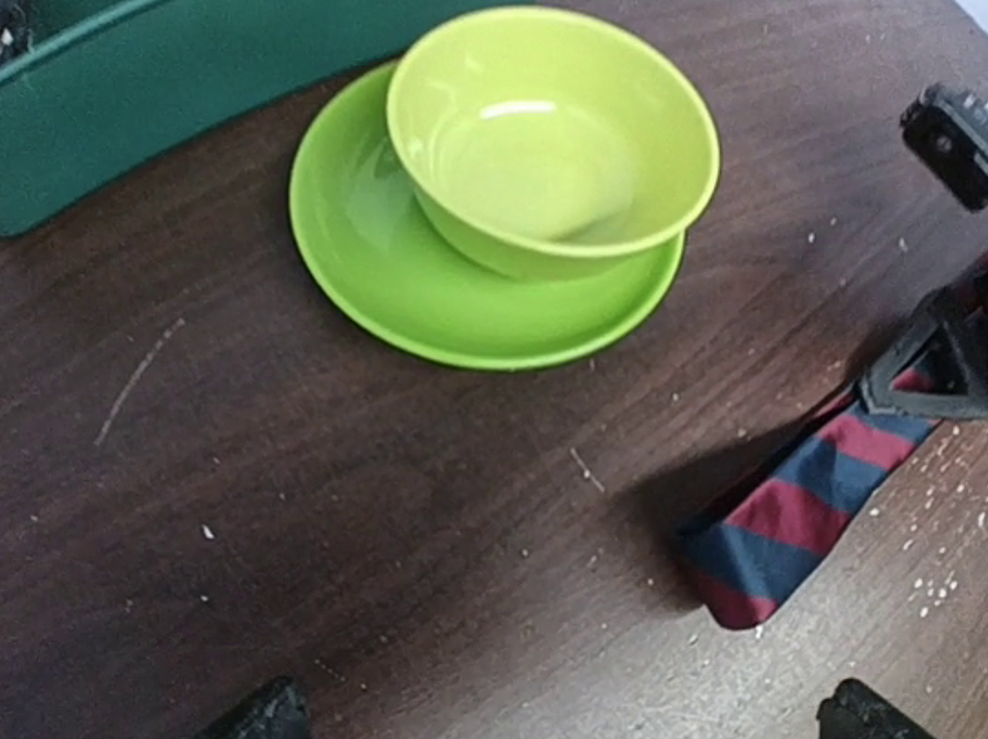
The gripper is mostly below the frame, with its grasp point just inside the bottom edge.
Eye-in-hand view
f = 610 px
Which way in the onboard image, up or down, gets the tool pointing at the dark green divided tray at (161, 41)? Up
The dark green divided tray sits on which side of the fingers, left or right? Left
Given the gripper's current pointing direction, how far ahead of the fingertips is the lime-green plate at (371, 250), in cm? Around 14.8 cm
Could you work out the full three-part move from my fingertips to the lime bowl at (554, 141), in cm? 0.5 cm left, 8.8 cm up, 19.1 cm forward
From the hand camera, give the lime-green plate's vertical offset from the gripper centerline. Measure in cm. 5.1 cm up
How far does the arm still need to advance before the fingertips are even with the dark green divided tray, in cm? Around 12.8 cm
From the jaws, how far left or right is the lime-green plate, in cm? 7.0 cm left
